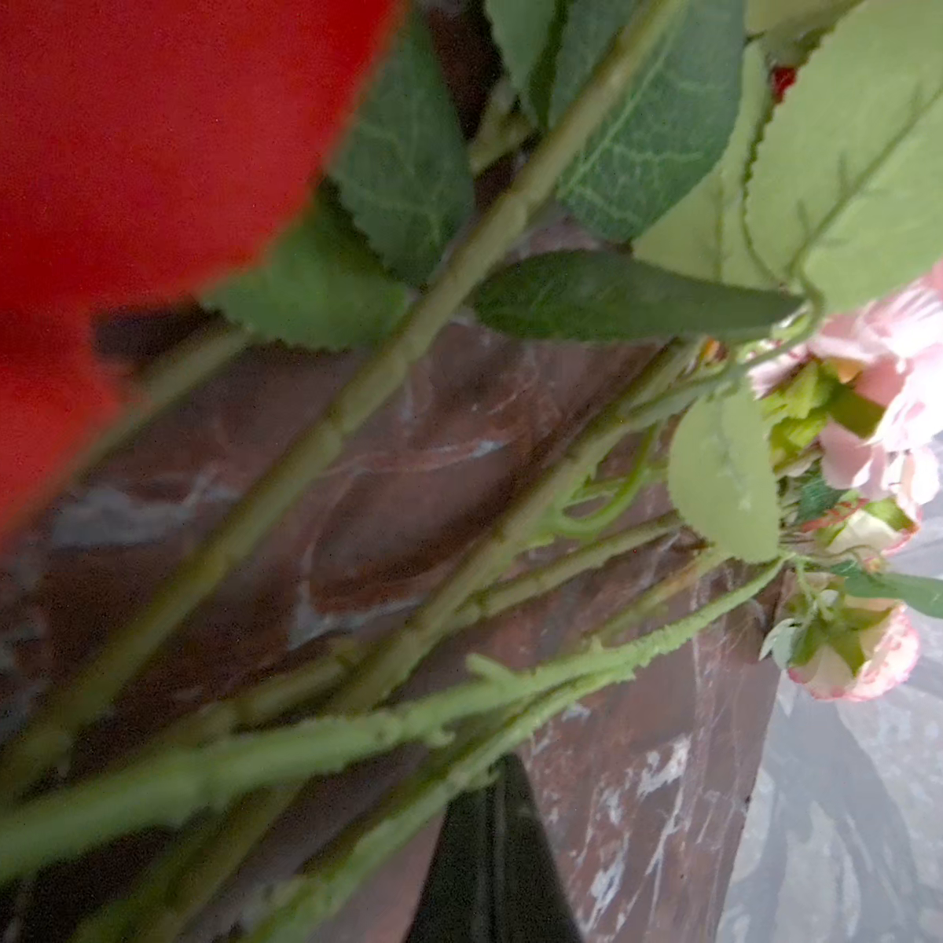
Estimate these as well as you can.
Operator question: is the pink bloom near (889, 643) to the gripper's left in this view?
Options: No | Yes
No
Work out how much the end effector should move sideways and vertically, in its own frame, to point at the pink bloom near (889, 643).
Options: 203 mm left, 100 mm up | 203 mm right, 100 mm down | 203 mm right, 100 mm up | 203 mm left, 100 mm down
203 mm right, 100 mm down
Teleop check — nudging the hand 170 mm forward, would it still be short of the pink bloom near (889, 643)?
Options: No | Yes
No
